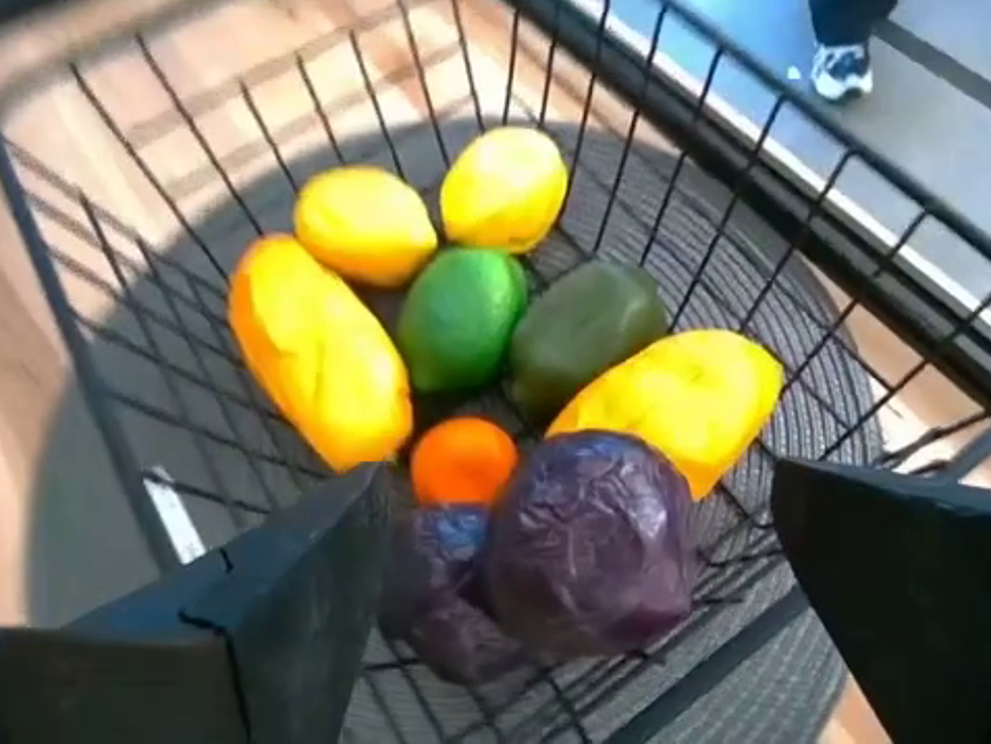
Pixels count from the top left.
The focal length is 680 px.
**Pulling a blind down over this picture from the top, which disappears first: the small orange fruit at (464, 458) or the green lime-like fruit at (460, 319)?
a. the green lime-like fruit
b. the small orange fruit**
a.

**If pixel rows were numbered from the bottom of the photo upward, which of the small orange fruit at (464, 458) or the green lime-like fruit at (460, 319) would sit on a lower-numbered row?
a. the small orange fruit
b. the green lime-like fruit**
a.

